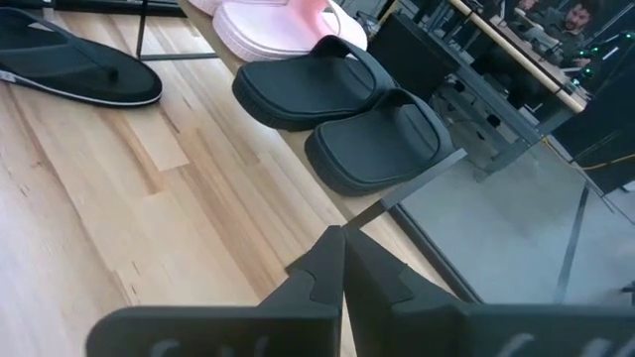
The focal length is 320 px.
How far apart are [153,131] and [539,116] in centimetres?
278.1

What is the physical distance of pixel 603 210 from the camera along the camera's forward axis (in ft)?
12.453

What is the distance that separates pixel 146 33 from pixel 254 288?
45.2cm

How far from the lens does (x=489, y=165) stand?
2.796 m

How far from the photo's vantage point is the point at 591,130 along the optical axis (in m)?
3.648

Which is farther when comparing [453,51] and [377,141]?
[453,51]

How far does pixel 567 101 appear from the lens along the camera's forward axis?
6.805 feet

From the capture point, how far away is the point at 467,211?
7.990 feet

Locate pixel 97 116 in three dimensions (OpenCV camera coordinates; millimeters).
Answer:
(-269, -79, 393)

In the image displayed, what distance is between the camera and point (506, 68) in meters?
2.666

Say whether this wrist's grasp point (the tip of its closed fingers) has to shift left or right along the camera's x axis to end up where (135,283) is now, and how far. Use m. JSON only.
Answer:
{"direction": "left", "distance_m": 0.184}

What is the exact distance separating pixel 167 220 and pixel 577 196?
183.03 inches

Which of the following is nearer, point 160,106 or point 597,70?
point 160,106

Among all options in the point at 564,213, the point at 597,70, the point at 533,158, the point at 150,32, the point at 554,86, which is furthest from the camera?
the point at 533,158

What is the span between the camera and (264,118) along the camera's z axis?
0.285 m

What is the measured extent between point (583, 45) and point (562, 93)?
782 millimetres

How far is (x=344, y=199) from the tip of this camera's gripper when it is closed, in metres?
0.185

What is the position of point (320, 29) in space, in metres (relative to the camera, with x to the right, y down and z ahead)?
(0.008, -0.194, 0.410)

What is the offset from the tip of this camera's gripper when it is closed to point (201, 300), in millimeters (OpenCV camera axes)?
(-127, 106, 219)

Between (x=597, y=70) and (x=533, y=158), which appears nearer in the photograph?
(x=597, y=70)

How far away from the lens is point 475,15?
2.273 m

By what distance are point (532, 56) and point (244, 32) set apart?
272.8cm

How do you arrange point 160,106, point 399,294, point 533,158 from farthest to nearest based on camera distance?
point 533,158, point 160,106, point 399,294

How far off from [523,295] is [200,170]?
97.49 inches

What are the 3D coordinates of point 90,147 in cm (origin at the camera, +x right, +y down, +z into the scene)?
(-25.9, -3.8, 36.6)

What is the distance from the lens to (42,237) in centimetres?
29.3

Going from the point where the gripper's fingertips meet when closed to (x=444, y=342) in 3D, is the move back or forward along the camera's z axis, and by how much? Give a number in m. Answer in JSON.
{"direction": "back", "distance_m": 0.067}
